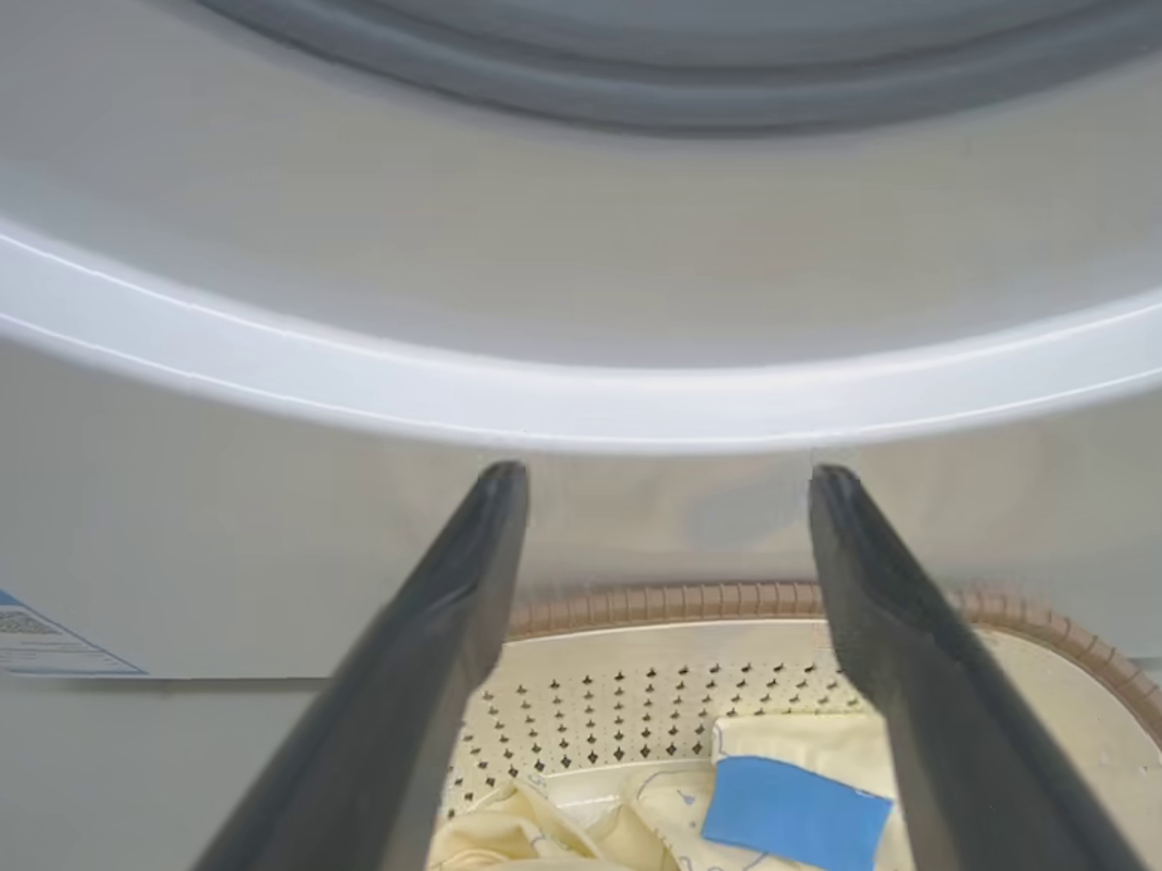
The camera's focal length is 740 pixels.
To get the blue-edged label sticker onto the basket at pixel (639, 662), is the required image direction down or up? up
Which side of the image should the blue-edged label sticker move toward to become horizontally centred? left
